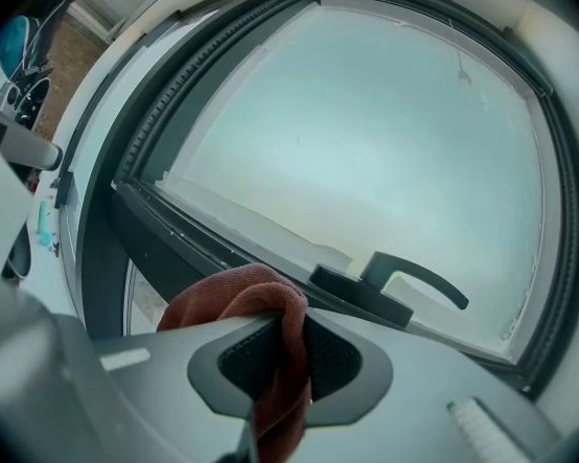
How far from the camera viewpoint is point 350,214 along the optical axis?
186 millimetres

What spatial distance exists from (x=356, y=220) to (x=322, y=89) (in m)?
0.224

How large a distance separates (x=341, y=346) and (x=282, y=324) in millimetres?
40

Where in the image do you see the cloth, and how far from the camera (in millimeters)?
(246,297), 100 millimeters

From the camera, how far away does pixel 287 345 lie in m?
0.091

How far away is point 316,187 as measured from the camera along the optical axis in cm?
19.7

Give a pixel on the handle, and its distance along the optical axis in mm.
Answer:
[379,268], 143 mm

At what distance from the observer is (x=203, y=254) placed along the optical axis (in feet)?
0.442

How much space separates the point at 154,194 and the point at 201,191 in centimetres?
7.3

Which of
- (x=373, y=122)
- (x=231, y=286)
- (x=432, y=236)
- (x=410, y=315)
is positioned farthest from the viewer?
(x=373, y=122)

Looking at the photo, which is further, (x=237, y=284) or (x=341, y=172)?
(x=341, y=172)

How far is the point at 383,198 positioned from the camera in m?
0.179

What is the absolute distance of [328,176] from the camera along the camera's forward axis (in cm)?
19.5

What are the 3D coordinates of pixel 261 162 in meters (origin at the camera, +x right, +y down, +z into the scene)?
(-0.040, -0.099, 0.217)

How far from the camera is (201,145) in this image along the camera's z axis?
0.247 meters

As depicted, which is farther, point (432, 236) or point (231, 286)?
point (432, 236)

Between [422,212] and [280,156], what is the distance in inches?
8.10

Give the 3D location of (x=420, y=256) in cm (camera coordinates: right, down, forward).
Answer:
(16.4, 3.1, 16.3)

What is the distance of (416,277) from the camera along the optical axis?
132 millimetres
